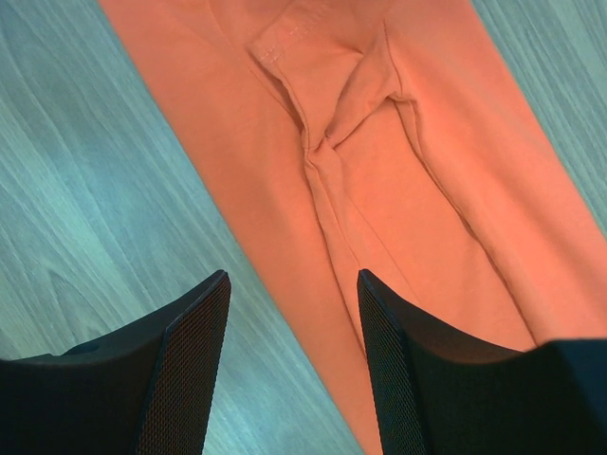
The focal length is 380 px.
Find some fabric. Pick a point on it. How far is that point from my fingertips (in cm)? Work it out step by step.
Where the fingertips would meet: at (292, 278), depth: about 14.9 cm
Fabric: at (357, 135), depth: about 26.2 cm
Ahead = object depth - fingertip depth = 26.2 - 14.9 = 11.3 cm
Right of the fingertips: about 4.1 cm
Down from the fingertips: about -8.6 cm
Straight-line distance = sqrt(ahead^2 + right^2 + down^2) = sqrt(11.3^2 + 4.1^2 + (-8.6)^2) = 14.8 cm
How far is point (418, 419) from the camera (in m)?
0.070
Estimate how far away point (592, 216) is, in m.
0.293
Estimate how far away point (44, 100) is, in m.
0.238
